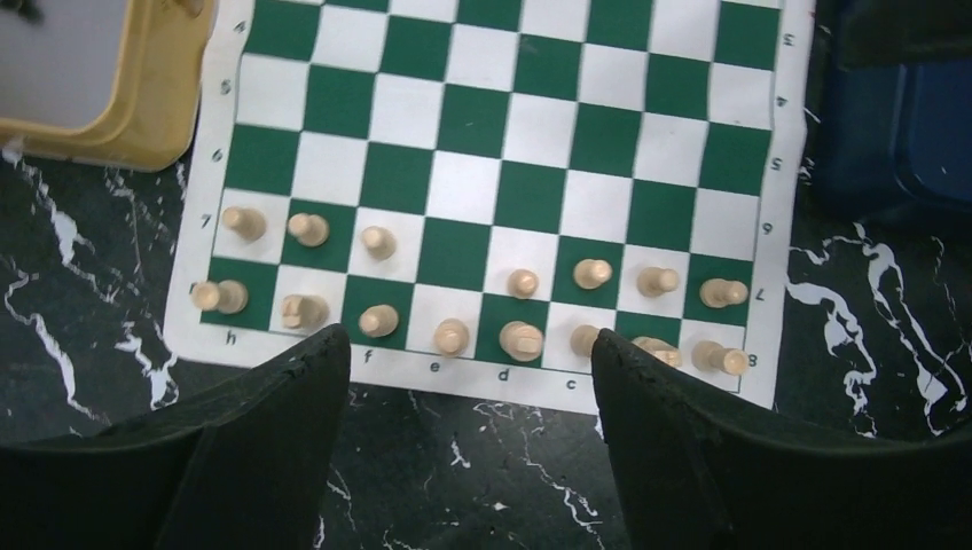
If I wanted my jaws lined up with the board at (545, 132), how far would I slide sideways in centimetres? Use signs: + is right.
+4
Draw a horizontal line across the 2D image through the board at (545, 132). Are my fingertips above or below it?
below
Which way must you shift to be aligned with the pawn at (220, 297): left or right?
left
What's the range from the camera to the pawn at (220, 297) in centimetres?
24
